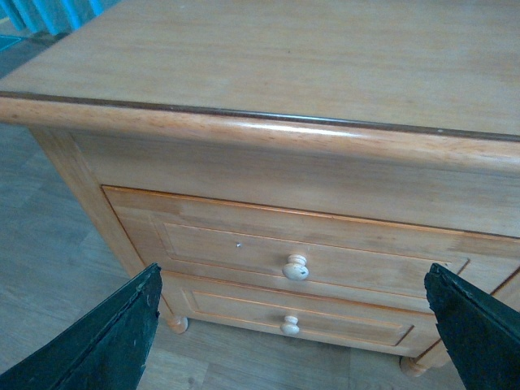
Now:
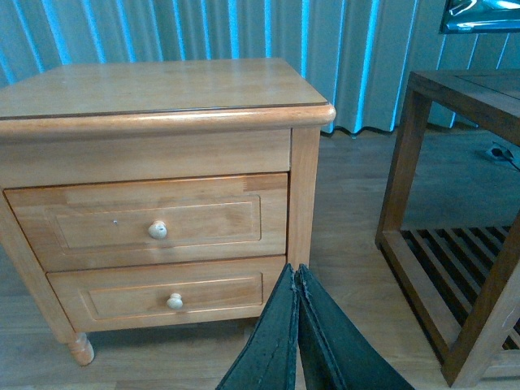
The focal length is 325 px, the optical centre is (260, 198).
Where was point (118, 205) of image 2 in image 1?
[247, 229]
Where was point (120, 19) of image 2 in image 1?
out of view
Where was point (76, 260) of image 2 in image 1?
[183, 266]
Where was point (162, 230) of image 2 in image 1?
[304, 273]
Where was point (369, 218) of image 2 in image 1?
out of view
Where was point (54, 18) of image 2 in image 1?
out of view
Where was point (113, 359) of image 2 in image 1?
[206, 334]
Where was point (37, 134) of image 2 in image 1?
[149, 134]
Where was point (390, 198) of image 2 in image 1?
out of view
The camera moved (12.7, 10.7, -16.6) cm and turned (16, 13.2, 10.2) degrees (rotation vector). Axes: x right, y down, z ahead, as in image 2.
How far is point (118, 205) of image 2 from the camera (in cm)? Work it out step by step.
Match in image 1: (247, 229)
Lens distortion: small
With the camera's turn undone = (247, 229) rotated by (-16, -13.2, -10.2) degrees = (181, 338)
Shift in y = 338 - 205 = 133 px
Pixels from centre = 338 - 198 = 140 px
Depth = (focal length · move down - pixels from centre · move ahead) / shift = (325 · 10.7 - 140 · (-16.6)) / 133 = (3477.5 - (-2324)) / 133 = 5801.5 / 133 = 43.6 cm
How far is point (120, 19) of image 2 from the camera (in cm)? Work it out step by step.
Match in image 1: out of view, so can't triangulate
Depth by eye ≈ 131.6 cm
